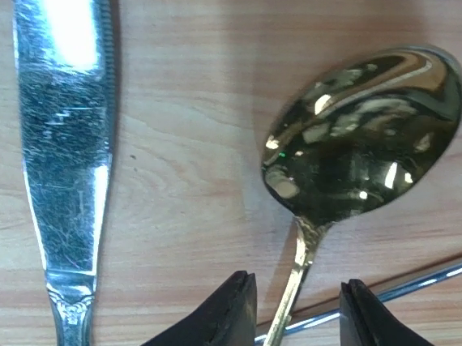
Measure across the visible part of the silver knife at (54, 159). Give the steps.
Actual size ~ 2.1 cm
Endpoints: (23, 161), (111, 156)
Size in the image = sqrt((111 - 23)**2 + (161 - 156)**2) = 88 px
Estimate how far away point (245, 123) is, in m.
0.130
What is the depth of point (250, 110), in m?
0.128
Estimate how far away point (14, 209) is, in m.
0.142
